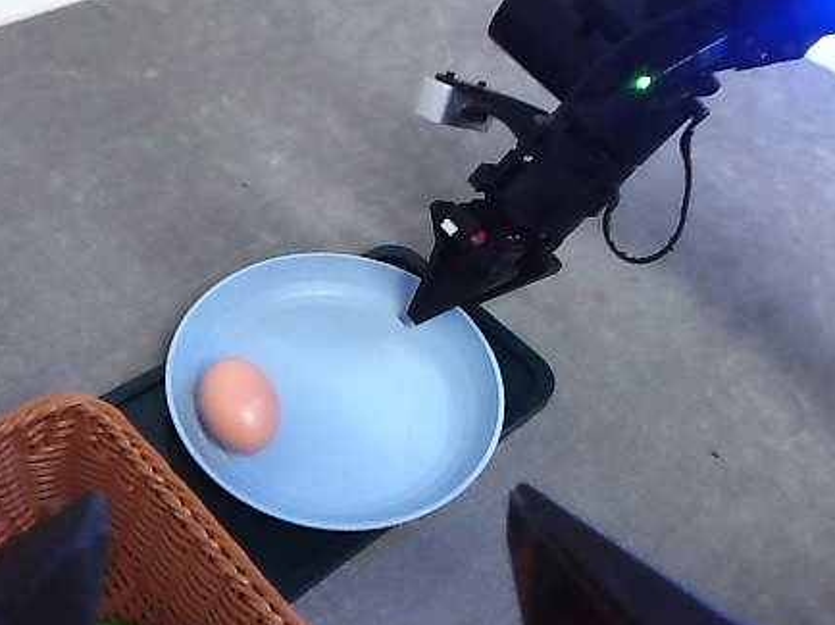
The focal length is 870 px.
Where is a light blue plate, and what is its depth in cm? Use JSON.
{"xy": [374, 399], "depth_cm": 55.3}
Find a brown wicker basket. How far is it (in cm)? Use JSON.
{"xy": [164, 554], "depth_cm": 42.8}
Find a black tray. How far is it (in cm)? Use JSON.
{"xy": [522, 366], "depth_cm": 58.6}
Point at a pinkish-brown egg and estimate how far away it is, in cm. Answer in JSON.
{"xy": [241, 402], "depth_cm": 50.0}
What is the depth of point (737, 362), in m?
0.62
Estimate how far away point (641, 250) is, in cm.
68.8
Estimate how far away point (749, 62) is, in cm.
41.9
